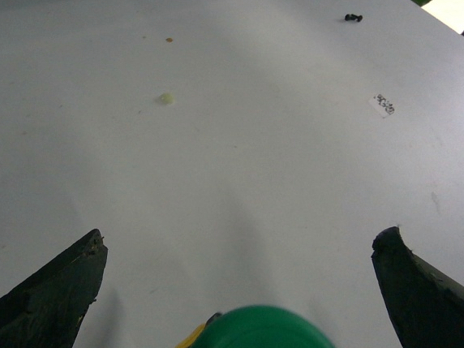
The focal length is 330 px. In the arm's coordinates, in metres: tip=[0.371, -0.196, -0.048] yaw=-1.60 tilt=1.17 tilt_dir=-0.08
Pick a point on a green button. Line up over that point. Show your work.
Green button: at (269, 332)
Going straight down, the gripper lands at: (211, 295)
Gap right in the picture: about 0.003 m
Gap up in the picture: about -0.029 m
Picture right, in the arm's axes = (cos(yaw), sin(yaw)) = (cos(-1.60), sin(-1.60)) = (-0.029, -1.000)
Picture up, in the arm's axes = (-sin(yaw), cos(yaw)) = (1.000, -0.029)
Move = gap right * picture right + gap up * picture up = 0.003 * (-0.029, -1.000) + (-0.029) * (1.000, -0.029) = (-0.029, -0.002) m
New position = tip + move = (0.371, -0.196) + (-0.029, -0.002) = (0.342, -0.198) m
Distance to move = sqrt((-0.029)^2 + (-0.002)^2) = 0.029 m
Lined up to begin with (within 0.02 m)? 0.029 >= 0.02, so no
